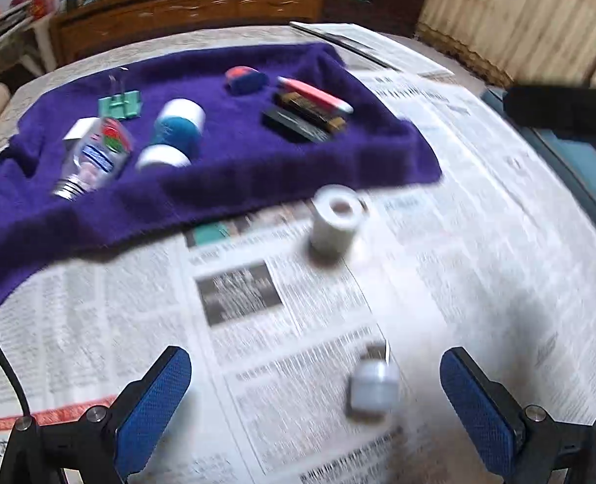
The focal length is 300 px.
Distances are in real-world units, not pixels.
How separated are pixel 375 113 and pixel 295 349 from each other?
205mm

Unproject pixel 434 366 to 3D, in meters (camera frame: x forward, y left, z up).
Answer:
(0.149, -0.077, -0.070)

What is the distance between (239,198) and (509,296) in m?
0.206

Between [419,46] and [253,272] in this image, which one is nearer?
[253,272]

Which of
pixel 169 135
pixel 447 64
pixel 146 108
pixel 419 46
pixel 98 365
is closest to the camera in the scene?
pixel 98 365

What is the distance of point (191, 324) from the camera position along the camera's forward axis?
146 mm

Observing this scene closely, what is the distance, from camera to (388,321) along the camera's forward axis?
0.162 meters

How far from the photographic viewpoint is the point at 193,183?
164 mm

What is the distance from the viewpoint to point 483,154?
0.294 meters

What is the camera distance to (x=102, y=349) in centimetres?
12.9

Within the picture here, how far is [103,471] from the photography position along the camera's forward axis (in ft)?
0.144

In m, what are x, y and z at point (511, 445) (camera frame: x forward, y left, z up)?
(0.050, -0.055, -0.052)

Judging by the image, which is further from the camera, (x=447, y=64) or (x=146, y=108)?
(x=447, y=64)

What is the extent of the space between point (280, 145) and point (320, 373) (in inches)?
6.72

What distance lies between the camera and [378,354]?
0.491ft

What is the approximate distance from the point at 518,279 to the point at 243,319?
0.695 feet

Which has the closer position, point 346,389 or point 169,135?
point 346,389

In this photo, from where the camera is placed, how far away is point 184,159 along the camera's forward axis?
0.171 meters

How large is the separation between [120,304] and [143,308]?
0.015 metres

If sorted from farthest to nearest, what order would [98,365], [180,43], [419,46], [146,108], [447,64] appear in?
[419,46]
[447,64]
[180,43]
[146,108]
[98,365]

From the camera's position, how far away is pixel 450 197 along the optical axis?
0.236m

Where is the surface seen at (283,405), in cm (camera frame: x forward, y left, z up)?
(12.9, 0.8, -7.8)

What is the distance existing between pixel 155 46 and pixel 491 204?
0.513 meters
